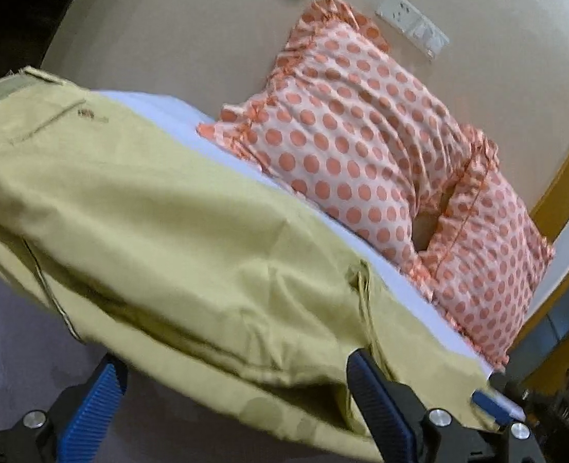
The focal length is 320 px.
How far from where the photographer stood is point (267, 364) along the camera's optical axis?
0.125 metres

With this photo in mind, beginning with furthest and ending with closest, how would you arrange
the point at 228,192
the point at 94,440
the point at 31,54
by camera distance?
1. the point at 31,54
2. the point at 228,192
3. the point at 94,440

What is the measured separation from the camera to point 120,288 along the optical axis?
0.097 m

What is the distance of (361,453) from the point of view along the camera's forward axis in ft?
0.412

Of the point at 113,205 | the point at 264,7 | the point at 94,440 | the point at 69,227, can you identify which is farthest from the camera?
the point at 264,7

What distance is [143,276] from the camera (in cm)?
10.5

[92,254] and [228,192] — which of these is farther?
[228,192]

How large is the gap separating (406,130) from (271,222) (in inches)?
19.62

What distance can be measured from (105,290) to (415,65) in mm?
761

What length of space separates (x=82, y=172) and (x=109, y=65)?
2.287ft

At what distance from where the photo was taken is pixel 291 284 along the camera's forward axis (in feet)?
0.577

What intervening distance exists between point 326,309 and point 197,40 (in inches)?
26.10

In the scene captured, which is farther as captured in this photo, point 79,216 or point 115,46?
point 115,46

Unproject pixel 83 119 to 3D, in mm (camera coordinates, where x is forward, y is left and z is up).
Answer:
(158, 120, 75)

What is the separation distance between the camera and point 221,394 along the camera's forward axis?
0.346 feet

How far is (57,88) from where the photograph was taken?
179mm

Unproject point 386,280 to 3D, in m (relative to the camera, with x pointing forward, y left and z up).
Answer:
(0.461, -0.156, -0.070)

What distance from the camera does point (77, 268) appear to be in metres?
0.090

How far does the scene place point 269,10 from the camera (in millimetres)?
580

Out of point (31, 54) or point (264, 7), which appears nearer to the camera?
point (31, 54)

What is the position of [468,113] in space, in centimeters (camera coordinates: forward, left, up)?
(65.0, -46.5, 30.4)

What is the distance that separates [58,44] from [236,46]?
0.471 m

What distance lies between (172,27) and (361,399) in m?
0.770
